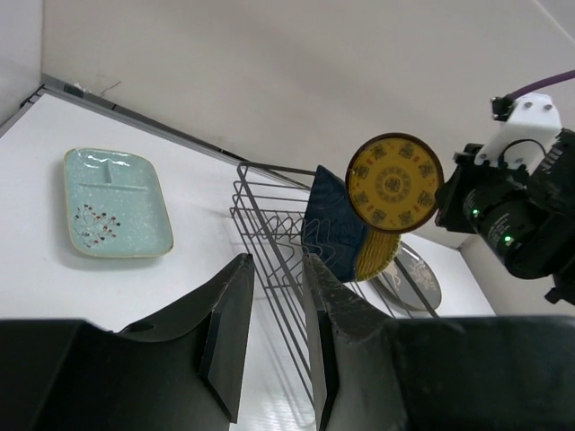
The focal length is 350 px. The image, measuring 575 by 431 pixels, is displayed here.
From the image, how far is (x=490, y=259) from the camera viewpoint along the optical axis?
1002mm

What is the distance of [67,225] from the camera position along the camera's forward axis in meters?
0.47

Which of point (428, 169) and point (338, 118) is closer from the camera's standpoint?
point (428, 169)

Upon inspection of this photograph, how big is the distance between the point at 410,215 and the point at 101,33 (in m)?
0.61

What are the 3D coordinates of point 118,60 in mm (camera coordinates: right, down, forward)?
(-319, -297, 647)

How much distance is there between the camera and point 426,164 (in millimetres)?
497

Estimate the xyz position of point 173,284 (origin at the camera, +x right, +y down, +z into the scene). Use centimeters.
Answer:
(-16.2, 8.9, 48.9)

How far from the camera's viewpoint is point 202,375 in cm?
6.7

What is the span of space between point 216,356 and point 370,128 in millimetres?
784

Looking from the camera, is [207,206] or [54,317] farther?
[207,206]

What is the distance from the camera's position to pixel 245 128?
770 millimetres

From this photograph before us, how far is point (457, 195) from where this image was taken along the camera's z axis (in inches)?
14.71

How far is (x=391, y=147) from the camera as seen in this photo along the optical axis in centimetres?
52.6

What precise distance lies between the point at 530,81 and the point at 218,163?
0.69 m

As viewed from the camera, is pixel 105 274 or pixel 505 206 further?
pixel 105 274

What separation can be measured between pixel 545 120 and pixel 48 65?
778 millimetres

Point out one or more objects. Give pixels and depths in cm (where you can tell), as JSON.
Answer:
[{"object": "dark blue dish", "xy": [334, 224], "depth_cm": 61.9}, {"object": "rack", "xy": [269, 242]}]

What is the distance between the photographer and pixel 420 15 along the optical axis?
2.096ft
